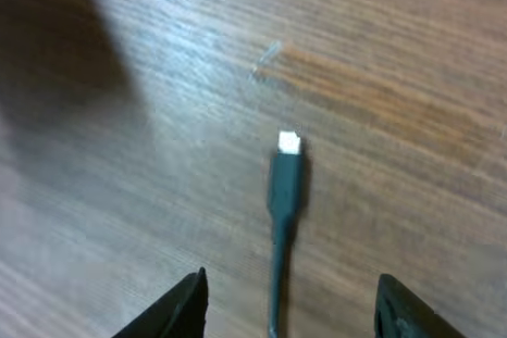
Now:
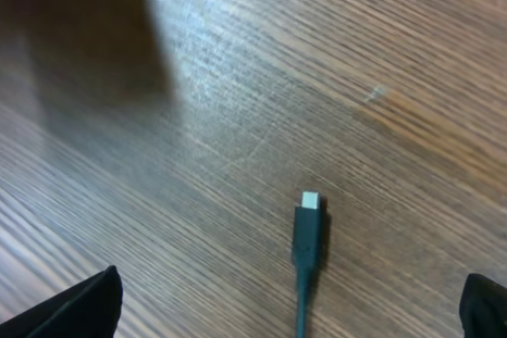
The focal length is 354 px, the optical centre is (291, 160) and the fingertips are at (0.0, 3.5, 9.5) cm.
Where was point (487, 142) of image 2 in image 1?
[395, 81]
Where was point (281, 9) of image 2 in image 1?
out of view
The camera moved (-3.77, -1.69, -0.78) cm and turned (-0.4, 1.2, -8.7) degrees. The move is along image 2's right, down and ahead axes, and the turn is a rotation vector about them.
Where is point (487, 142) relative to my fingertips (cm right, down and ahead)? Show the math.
Match in image 1: (395, 81)
Lens distortion: small
Without the rotation = (395, 81) rotated by (0.4, -1.2, 8.7) degrees = (398, 95)
Shift in x = 398 - 487 = -89 px
Pixels from centre = 398 - 291 = 107 px
Depth = (focal length * move right - pixels from centre * move ahead) / shift = (354 * (-3.77) - 107 * (-0.78)) / (-89) = (-1334.58 - (-83.46)) / (-89) = -1251.12 / (-89) = 14.1 cm
Right of the camera = (x - centre x) * depth / focal length = (487 - 291) * 14.1 / 354 = 7.8 cm
Down from the camera = (y - centre y) * depth / focal length = (142 - 160) * 14.1 / 354 = -0.7 cm
From the fingertips = (right, down, depth) - fingertips = (7.8, -0.7, 14.1) - (0.0, 3.5, 9.5) = (7.8, -4.2, 4.6) cm
Between the fingers? no
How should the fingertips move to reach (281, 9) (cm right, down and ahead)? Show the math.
Match in image 1: out of view, so can't triangulate
Depth by eye ~ 15.3 cm
Right of the camera = (x - centre x) * depth / focal length = (281 - 291) * 15.3 / 354 = -0.4 cm
Down from the camera = (y - centre y) * depth / focal length = (9 - 160) * 15.3 / 354 = -6.5 cm
From the fingertips = (right, down, depth) - fingertips = (-0.4, -6.5, 15.3) - (0.0, 3.5, 9.5) = (-0.4, -10.0, 5.8) cm
Between the fingers? no
